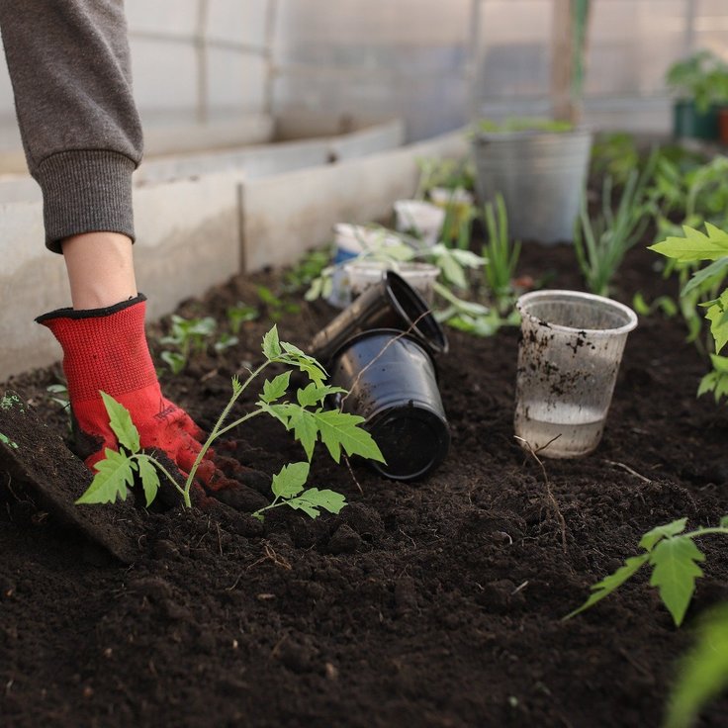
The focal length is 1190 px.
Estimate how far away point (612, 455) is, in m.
0.936
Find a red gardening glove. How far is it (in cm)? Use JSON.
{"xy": [131, 385], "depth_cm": 84.6}
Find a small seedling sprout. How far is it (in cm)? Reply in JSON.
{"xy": [267, 403], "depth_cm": 76.3}
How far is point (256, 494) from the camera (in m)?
0.834
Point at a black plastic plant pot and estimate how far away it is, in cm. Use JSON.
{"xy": [394, 401], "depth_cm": 86.5}
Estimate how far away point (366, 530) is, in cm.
80.8
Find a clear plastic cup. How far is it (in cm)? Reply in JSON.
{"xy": [568, 369], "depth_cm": 91.2}
